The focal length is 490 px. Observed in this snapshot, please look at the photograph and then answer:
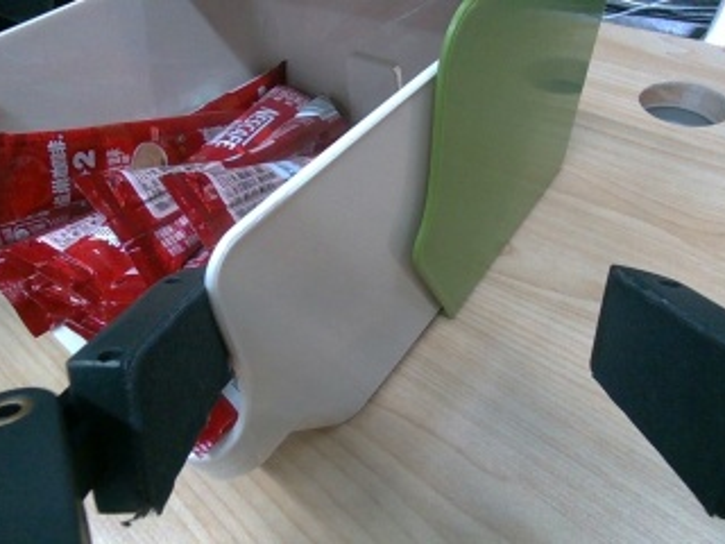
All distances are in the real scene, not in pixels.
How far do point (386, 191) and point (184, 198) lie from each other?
0.083 metres

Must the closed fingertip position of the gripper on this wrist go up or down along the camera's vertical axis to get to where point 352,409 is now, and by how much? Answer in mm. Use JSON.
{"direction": "down", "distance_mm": 42}

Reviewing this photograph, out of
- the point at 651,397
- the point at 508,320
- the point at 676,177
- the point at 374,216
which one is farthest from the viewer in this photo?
the point at 676,177

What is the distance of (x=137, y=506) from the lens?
6.5 centimetres

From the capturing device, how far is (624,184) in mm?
254

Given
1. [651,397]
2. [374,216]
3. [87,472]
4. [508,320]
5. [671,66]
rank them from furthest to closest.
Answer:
[671,66]
[508,320]
[374,216]
[651,397]
[87,472]

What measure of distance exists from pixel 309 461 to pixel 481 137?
4.86 inches

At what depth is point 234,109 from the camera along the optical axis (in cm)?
20.8

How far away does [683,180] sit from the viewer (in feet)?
0.829

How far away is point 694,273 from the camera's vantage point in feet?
0.699

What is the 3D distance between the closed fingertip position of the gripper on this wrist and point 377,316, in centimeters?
3.4

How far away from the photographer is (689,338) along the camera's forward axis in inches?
2.94

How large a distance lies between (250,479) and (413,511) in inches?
2.26

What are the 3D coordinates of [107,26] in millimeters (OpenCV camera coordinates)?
(-92, -88, 176)

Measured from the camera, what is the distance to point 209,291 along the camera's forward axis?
0.078 metres

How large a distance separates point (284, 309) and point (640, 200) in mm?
221

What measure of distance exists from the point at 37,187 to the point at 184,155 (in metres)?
0.052

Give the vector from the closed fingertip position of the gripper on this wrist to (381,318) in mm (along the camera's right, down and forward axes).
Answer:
(-3, 8, 40)

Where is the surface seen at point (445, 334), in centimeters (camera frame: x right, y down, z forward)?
(3.4, 2.6, 20.4)

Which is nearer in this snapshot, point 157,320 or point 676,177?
point 157,320

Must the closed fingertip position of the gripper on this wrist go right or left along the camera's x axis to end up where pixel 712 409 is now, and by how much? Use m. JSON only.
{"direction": "right", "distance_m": 0.042}

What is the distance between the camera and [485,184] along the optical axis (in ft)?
0.552

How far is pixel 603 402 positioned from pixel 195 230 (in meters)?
0.156

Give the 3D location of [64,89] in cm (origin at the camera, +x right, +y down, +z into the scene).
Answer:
(-10.5, -6.5, 17.3)

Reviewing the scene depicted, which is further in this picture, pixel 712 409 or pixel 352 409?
pixel 352 409

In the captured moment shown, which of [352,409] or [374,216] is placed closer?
[374,216]

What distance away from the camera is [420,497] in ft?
0.537
